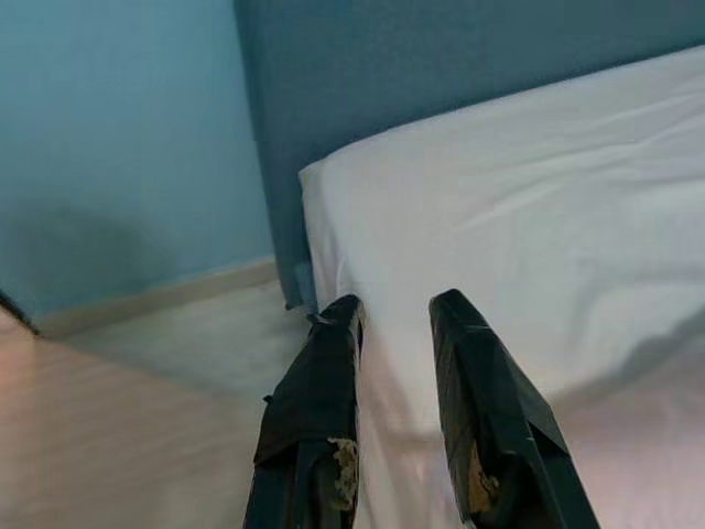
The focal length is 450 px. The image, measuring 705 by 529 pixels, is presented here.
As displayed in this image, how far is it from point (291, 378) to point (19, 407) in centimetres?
94.2

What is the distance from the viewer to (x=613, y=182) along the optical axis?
19.65 inches

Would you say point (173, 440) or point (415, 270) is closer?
point (415, 270)

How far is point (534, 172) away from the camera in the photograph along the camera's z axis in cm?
50.8

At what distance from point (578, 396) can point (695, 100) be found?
1.655ft

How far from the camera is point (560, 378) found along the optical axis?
34.5 centimetres

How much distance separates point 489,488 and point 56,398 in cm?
93.0

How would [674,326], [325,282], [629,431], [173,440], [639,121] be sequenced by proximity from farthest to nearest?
[173,440] → [639,121] → [325,282] → [674,326] → [629,431]

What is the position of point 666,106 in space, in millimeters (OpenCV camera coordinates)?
(414, -200, 585)

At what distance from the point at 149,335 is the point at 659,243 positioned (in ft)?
2.668

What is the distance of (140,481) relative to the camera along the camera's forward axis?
29.73 inches

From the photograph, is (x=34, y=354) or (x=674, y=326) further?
(x=34, y=354)

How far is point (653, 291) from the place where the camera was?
404 mm

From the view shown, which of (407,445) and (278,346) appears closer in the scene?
(407,445)

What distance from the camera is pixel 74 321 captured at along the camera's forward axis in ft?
2.642

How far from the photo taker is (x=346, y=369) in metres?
0.072

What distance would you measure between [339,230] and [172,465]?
1.861 feet

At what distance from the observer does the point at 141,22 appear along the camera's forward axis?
17.50 inches

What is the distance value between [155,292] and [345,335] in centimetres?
82.0

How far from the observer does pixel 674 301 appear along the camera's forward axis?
1.299 feet

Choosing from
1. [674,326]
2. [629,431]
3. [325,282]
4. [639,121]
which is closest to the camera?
[629,431]

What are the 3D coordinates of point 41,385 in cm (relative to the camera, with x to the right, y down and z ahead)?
(-55.5, 22.7, 79.6)

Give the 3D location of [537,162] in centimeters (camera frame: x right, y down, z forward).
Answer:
(21.4, -11.1, 51.6)
